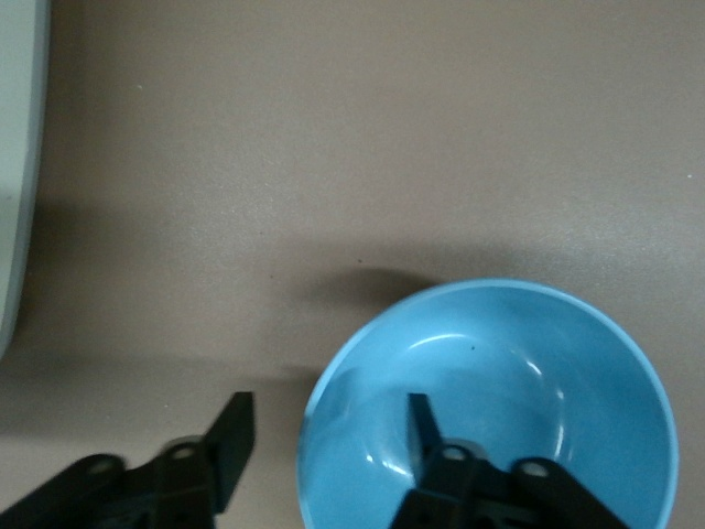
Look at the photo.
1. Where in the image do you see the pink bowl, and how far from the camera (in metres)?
I don't see a pink bowl.
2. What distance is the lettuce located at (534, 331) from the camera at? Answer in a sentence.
This photo doesn't show any lettuce.
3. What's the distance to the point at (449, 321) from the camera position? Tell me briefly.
Somewhere near 0.183 m.
